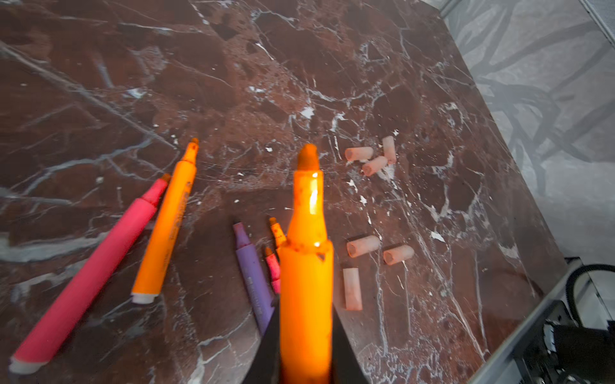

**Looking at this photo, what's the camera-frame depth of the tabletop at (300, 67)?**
29.3 cm

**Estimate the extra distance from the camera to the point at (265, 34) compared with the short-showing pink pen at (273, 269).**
10.0 cm

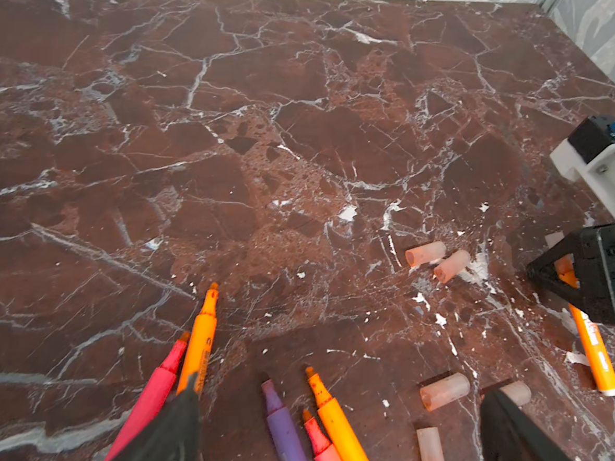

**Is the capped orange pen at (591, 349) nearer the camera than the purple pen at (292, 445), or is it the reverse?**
the purple pen

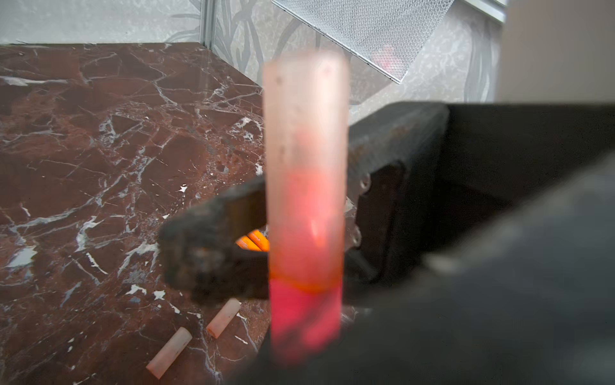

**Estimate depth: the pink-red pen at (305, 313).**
4.8 cm

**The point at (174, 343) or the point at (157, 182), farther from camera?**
the point at (157, 182)

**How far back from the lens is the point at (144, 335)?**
20.5 cm

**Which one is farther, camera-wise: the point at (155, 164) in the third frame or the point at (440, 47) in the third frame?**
the point at (440, 47) in the third frame

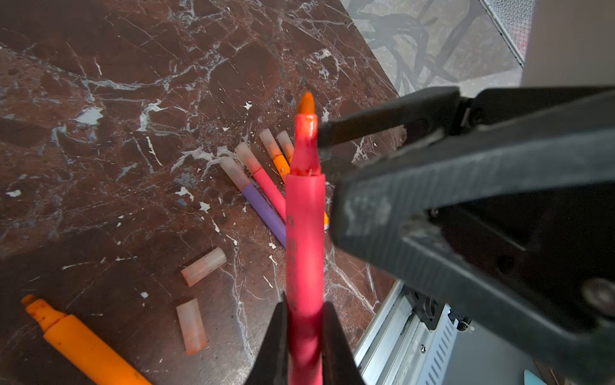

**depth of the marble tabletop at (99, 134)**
19.6 cm

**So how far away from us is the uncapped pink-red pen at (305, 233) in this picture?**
7.7 cm

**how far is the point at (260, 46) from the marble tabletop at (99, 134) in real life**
24.7 cm

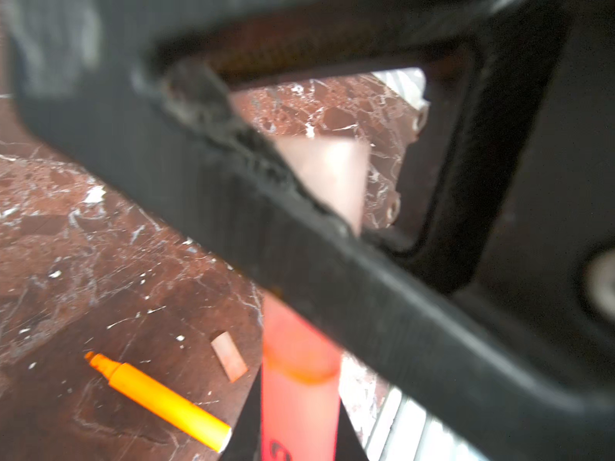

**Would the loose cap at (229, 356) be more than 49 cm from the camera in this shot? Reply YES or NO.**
NO

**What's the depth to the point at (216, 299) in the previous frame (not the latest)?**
20.0 cm

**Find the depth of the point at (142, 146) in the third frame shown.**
34.2 cm

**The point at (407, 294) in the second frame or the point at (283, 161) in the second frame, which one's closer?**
the point at (407, 294) in the second frame

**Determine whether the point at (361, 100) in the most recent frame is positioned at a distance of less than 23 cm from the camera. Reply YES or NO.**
NO

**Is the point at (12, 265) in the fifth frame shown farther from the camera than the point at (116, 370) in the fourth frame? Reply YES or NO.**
YES

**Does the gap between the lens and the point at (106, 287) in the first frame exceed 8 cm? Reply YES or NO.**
YES

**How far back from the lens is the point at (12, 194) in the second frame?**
31.2 cm

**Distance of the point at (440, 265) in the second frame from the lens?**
31.5 cm

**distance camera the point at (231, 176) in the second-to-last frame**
23.8 cm

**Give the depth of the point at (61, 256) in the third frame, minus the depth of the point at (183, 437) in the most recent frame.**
2.9 cm

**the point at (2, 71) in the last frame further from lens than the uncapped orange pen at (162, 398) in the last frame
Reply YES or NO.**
YES

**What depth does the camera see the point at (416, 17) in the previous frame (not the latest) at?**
51.5 cm

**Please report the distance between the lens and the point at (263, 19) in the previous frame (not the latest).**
36.4 cm

